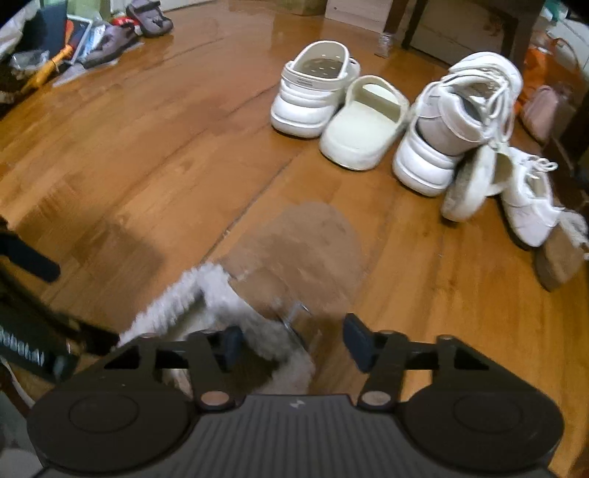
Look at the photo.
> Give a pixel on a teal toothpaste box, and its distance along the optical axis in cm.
I don't see any teal toothpaste box in this image.
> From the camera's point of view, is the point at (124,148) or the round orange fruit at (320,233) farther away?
I can't spot any round orange fruit.
> Taking 41 centimetres as the threshold, is the chunky white sneaker at (460,121) beyond it from the camera? (yes/no)
No
